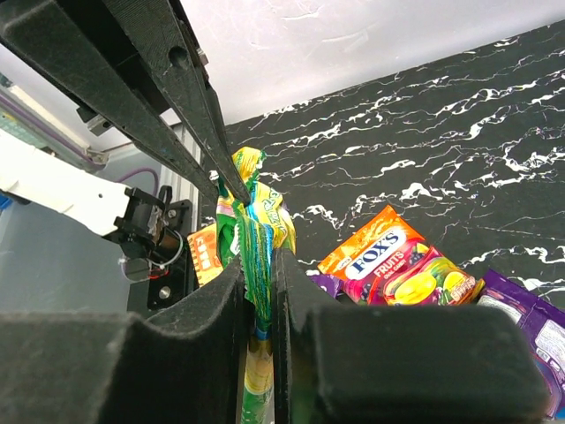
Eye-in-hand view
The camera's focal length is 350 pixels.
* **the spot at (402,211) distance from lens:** 20 inches
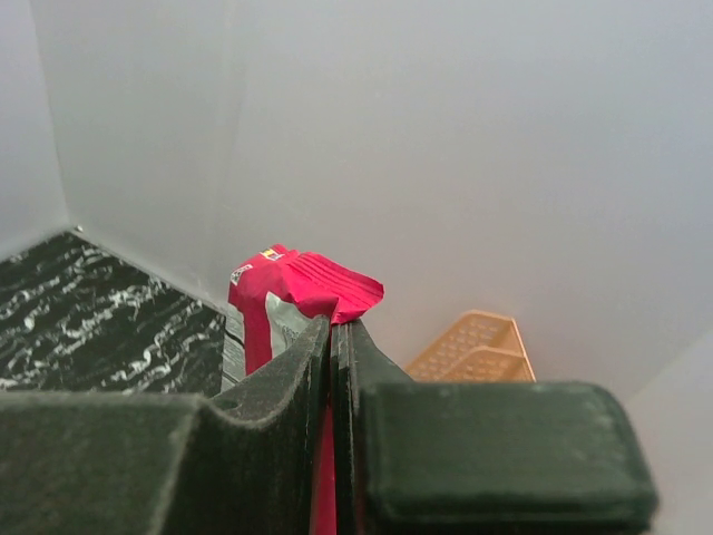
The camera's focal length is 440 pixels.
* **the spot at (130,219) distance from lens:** 37 inches
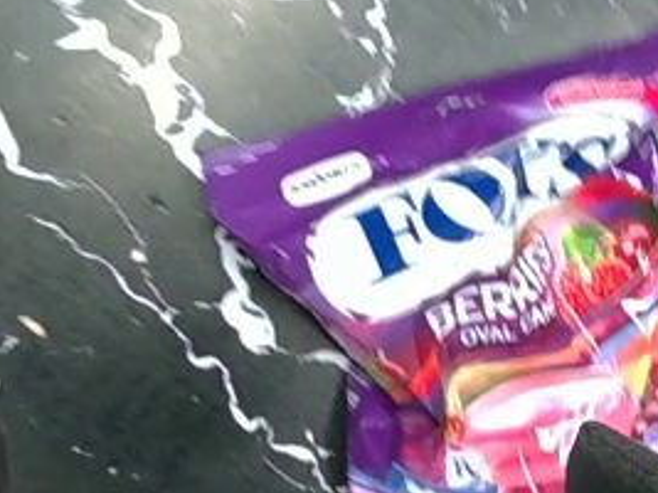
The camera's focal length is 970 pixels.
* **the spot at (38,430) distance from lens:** 11 inches
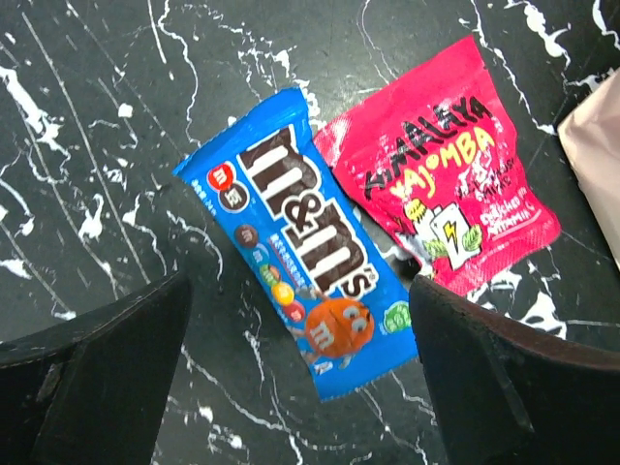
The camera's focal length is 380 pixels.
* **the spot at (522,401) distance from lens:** 3 inches
